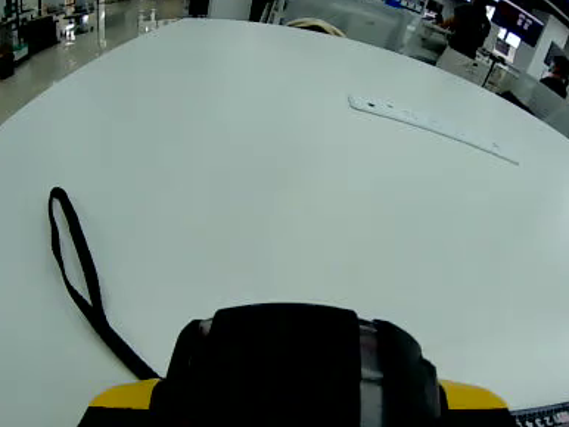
How far do you reckon the spot at pixel (x=204, y=299) is from the black tape measure case at (x=295, y=393), in millimetres?

approximately 106 mm

The spot at pixel (x=162, y=15) is how far from the camera, in millimetres?

approximately 3765 mm

what depth is the black tape measure case at (x=295, y=393) at
I need it in millimetres.

approximately 60 mm

Give the 3D distance separating the spot at pixel (x=131, y=46) and the spot at pixel (x=323, y=245). I need it in millimetres.

approximately 584 mm

depth from camera for the white power strip at (x=431, y=125)
I need it in millimetres.

approximately 397 mm

Report the depth value at the spot at pixel (x=241, y=205). I need it in millimetres.

approximately 213 mm

If I'm looking through this camera, how far away is the spot at pixel (x=204, y=299), in millimetres?

approximately 156 mm

What depth would a depth sensor at the camera report for the spot at pixel (x=307, y=221), in millimetres?

approximately 211 mm

